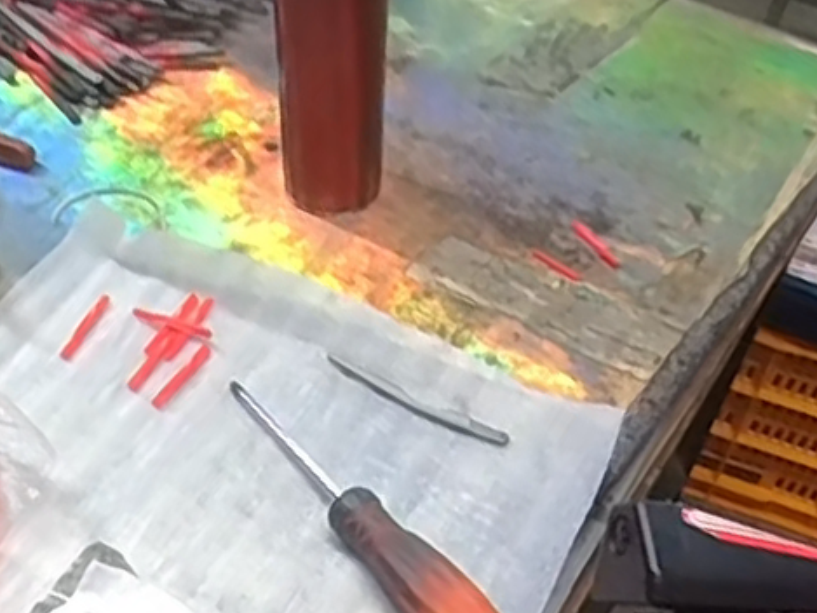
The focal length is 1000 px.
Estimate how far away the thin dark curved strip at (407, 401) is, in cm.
50.6
